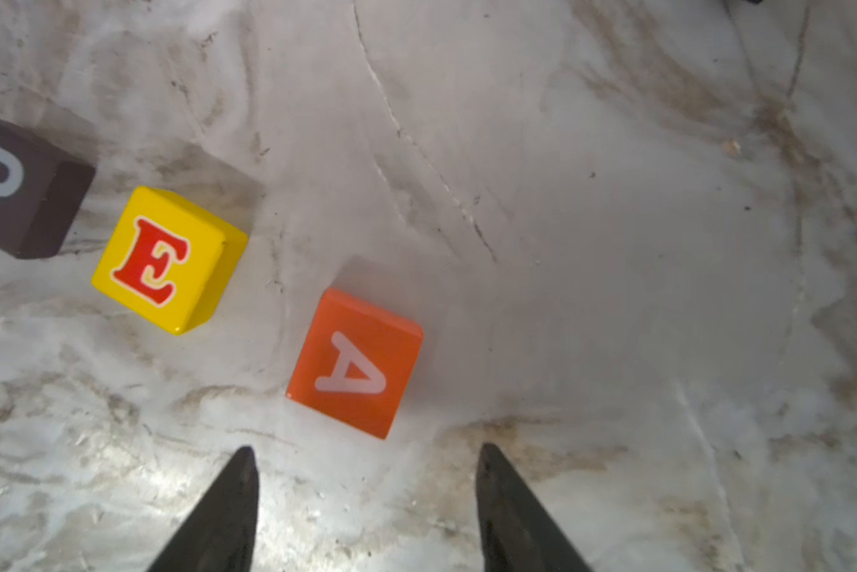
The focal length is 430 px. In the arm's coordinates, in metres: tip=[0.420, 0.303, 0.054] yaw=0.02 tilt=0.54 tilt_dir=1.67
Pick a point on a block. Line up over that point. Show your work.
Block: pixel (354, 361)
Where the gripper would land: (373, 433)
Offset right in the picture ~ -0.006 m
Offset up in the picture ~ 0.018 m
Picture right, in the arm's axes = (cos(yaw), sin(yaw)) = (cos(0.02), sin(0.02)) = (1.000, 0.020)
Picture up, in the arm's axes = (-sin(yaw), cos(yaw)) = (-0.020, 1.000)
Move = offset right * picture right + offset up * picture up = -0.006 * (1.000, 0.020) + 0.018 * (-0.020, 1.000) = (-0.006, 0.018) m
Goal = tip + move = (0.420, 0.303) + (-0.006, 0.018) = (0.414, 0.321) m
Length of the move = sqrt((-0.006)**2 + 0.018**2) = 0.019 m
Lined up before the move (within 0.02 m)? 0.019 < 0.02, so yes
